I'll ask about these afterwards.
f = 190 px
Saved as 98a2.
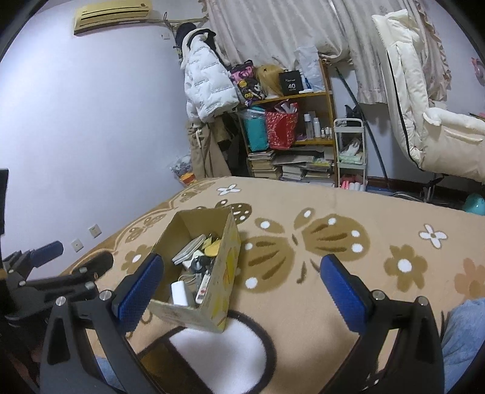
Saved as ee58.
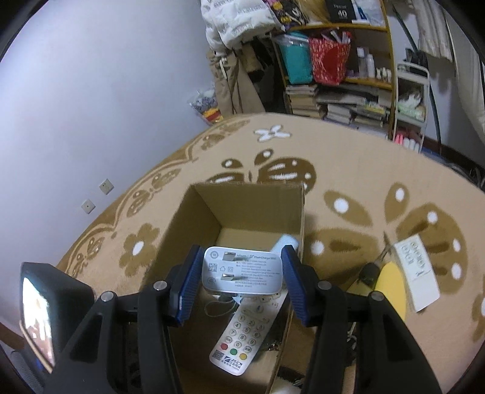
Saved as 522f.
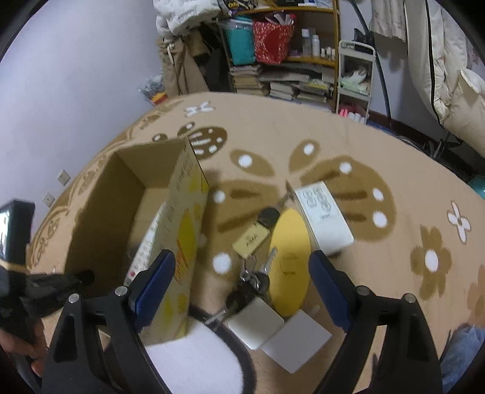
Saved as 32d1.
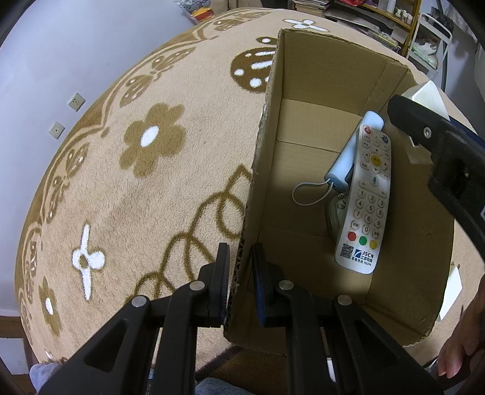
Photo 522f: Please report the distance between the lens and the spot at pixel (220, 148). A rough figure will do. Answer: 357 mm
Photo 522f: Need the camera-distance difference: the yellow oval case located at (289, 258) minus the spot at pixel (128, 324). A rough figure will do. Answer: 175 mm
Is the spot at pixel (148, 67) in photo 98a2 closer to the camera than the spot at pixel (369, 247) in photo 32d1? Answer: nope
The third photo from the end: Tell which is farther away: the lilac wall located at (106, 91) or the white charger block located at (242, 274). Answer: the lilac wall
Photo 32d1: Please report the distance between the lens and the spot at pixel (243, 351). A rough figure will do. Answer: 157 mm
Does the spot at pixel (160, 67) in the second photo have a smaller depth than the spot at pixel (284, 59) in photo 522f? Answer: nope
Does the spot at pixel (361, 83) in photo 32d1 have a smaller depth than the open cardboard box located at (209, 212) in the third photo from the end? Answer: yep
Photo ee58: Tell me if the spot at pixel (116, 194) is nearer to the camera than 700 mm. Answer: nope
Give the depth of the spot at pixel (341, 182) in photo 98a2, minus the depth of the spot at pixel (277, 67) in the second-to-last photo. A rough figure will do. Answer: 249 mm
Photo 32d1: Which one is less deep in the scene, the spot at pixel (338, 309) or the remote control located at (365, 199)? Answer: the spot at pixel (338, 309)
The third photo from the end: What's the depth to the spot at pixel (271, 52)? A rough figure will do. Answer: 951 mm
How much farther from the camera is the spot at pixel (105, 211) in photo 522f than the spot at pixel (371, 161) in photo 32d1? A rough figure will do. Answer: 84 mm
